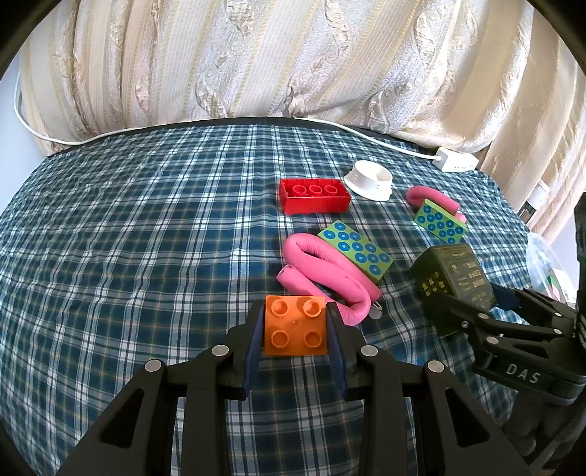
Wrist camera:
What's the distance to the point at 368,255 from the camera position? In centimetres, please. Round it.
The depth is 17 cm.

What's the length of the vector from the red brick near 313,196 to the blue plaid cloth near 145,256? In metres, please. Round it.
I'd say 0.16 m.

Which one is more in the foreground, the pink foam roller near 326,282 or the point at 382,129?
That's the pink foam roller near 326,282.

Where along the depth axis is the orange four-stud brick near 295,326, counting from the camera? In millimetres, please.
The orange four-stud brick near 295,326 sits about 105 mm away.

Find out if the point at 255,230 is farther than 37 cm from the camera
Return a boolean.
false

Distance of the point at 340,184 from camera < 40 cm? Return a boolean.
true

